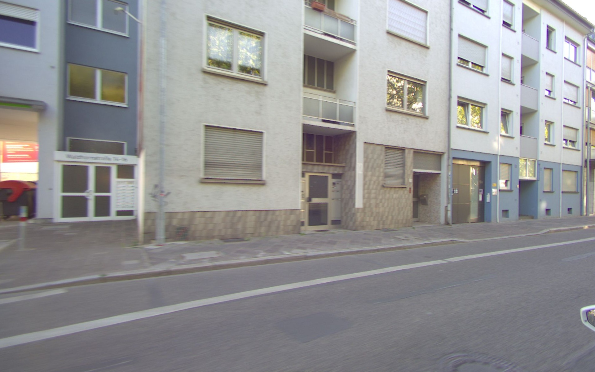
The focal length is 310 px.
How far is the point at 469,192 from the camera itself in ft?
50.0

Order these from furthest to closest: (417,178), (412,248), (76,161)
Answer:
(417,178) → (76,161) → (412,248)

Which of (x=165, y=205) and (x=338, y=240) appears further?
(x=338, y=240)

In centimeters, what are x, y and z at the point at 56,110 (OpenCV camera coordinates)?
(-877, -270, 1102)

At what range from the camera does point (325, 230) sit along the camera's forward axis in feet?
33.5

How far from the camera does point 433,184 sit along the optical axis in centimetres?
1405

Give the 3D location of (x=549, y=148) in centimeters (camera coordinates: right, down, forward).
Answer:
(1554, -234, 1900)

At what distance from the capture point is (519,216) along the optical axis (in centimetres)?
1769

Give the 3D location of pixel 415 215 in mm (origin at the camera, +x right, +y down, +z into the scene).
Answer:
(5571, 1278, 14744)

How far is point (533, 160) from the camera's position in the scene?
1816 centimetres

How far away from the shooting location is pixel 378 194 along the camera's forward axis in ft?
38.5

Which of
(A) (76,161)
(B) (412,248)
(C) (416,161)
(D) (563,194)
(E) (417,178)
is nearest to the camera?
(B) (412,248)

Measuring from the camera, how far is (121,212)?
11.8 meters

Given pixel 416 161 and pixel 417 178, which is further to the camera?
pixel 417 178

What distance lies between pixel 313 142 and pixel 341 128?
1.31 m

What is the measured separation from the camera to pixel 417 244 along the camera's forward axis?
30.2 feet

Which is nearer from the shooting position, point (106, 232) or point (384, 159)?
point (106, 232)

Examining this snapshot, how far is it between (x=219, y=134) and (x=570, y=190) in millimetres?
24023

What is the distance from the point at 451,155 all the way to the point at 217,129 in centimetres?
1091

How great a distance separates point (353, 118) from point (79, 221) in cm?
1028

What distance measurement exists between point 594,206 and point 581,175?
3.76 metres

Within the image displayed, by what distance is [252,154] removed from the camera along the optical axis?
358 inches

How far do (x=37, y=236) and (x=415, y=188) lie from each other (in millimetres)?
14279
